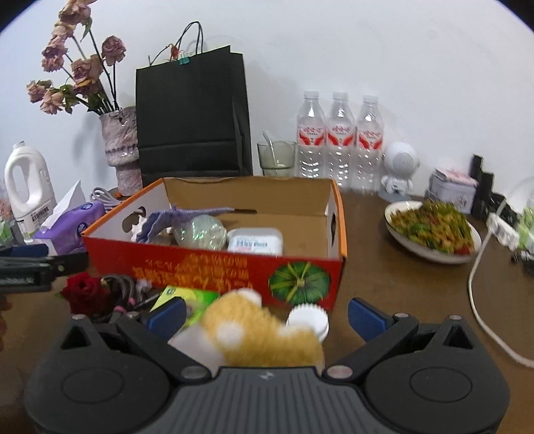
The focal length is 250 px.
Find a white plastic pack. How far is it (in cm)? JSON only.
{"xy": [255, 242], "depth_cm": 28.4}
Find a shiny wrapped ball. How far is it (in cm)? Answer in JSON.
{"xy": [200, 232], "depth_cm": 31.0}
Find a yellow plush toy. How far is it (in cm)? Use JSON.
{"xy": [264, 337], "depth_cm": 16.2}
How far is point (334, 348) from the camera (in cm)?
21.0
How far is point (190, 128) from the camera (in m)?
0.470
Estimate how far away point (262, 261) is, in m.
0.227
